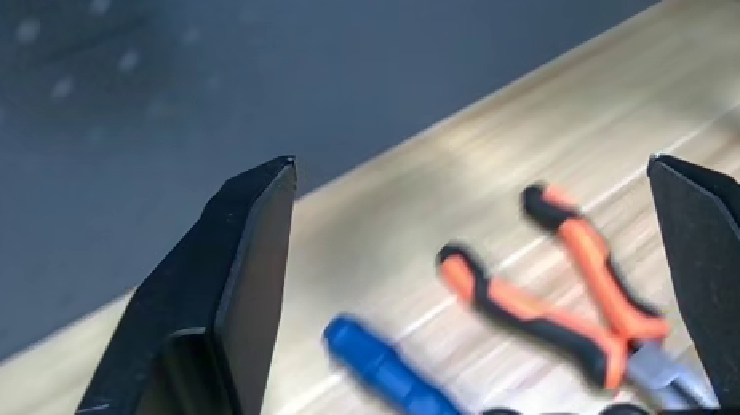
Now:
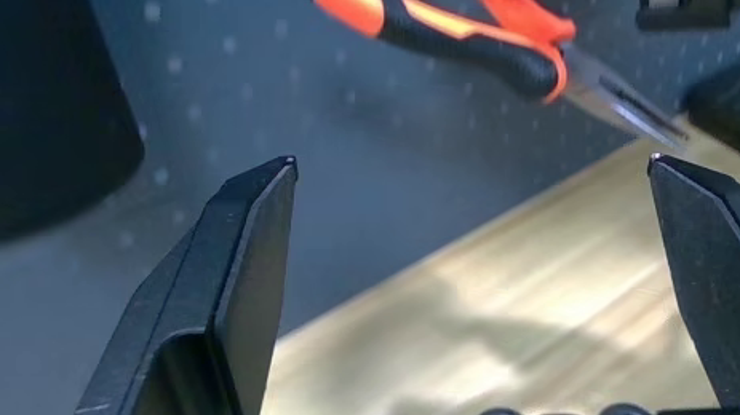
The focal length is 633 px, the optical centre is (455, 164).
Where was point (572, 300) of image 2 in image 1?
[599, 173]
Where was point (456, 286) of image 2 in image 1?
[463, 160]
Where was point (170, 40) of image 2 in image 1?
out of view
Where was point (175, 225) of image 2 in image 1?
[125, 73]
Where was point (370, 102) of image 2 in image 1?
out of view
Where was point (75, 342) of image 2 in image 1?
[13, 218]
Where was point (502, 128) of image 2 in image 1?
out of view
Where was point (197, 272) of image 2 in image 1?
on the gripper
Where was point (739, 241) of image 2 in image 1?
on the gripper
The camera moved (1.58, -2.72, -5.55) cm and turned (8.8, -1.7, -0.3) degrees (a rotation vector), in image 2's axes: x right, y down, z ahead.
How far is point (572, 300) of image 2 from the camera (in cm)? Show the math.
Same point in image 1: (599, 173)
Lens distortion: small
Without the rotation = (599, 173) rotated by (-8.8, 1.7, 0.3) degrees = (621, 272)
Disparity in x = 621 − 572 = 49 px
Pixels from centre = 621 − 455 = 166 px
Depth = (focal length × move right − pixels from centre × move ahead) / disparity = (633 × 1.58 − 166 × (-5.55)) / 49 = (1000.14 − (-921.3)) / 49 = 1921.44 / 49 = 39.2 cm
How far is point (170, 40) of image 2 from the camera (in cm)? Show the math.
Same point in image 1: out of view, so can't triangulate
Depth by eye ≈ 26.0 cm
